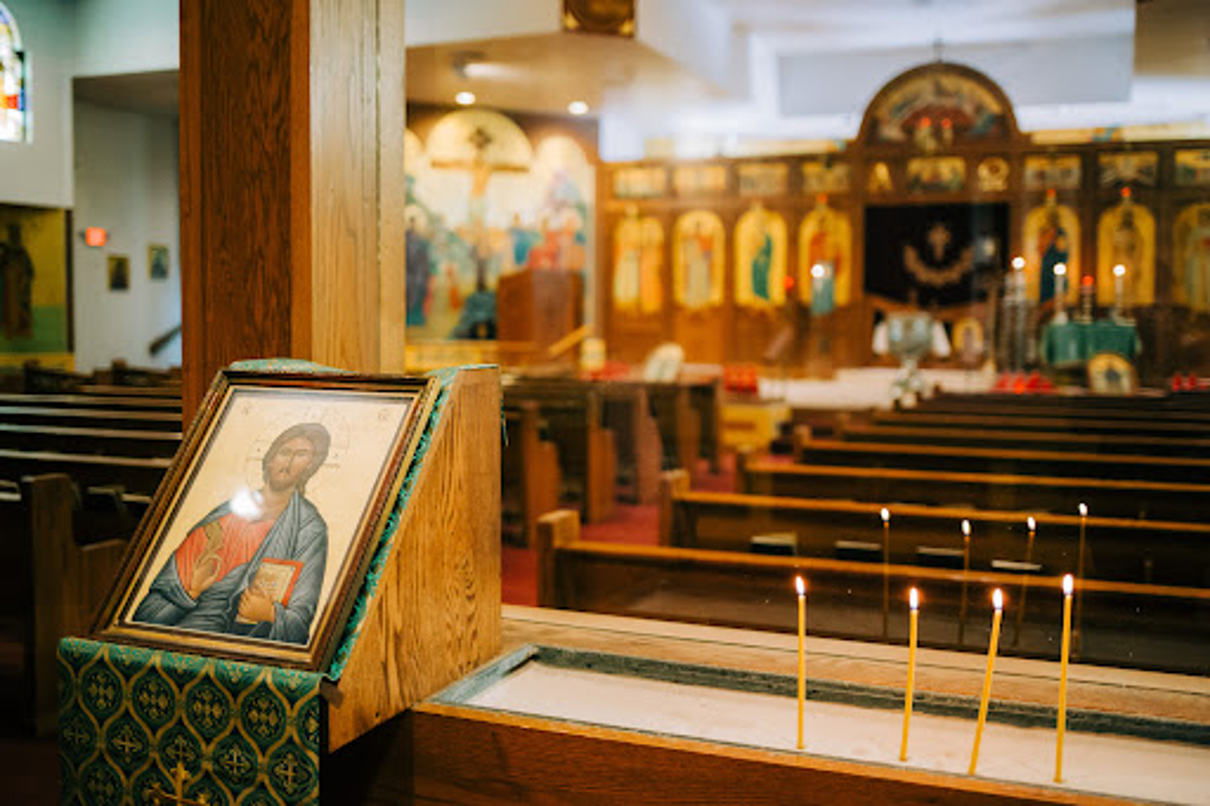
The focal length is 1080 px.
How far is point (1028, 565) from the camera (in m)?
2.520
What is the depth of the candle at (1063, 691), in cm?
133.8
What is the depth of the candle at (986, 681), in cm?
135.6
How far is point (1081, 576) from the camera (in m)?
2.611
